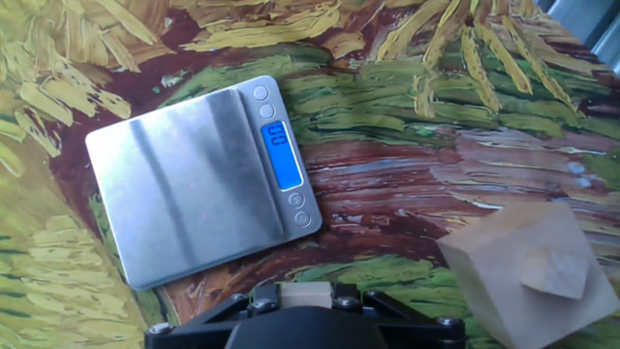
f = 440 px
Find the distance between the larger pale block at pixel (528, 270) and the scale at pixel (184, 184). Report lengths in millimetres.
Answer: 197
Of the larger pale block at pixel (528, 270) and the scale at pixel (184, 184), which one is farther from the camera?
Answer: scale
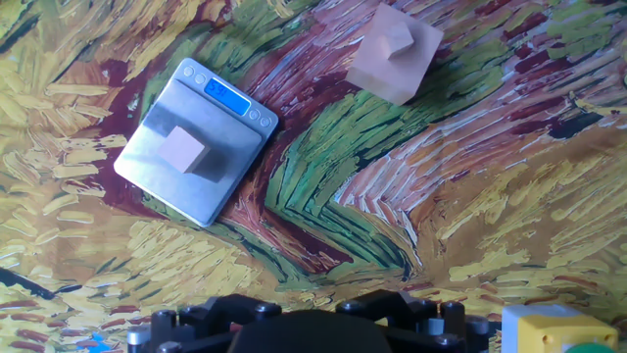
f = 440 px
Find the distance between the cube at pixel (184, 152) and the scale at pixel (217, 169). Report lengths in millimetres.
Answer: 40
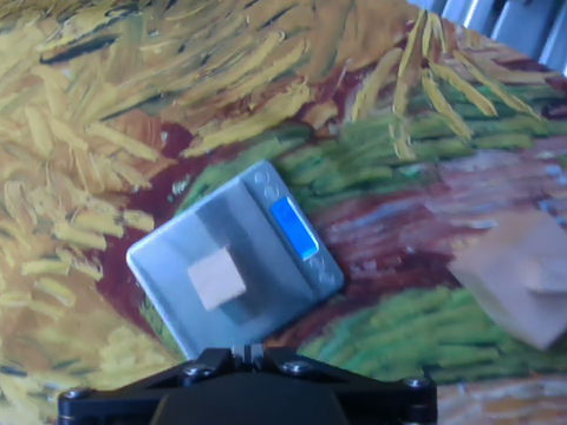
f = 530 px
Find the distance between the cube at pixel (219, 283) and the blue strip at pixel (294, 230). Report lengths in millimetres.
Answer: 70
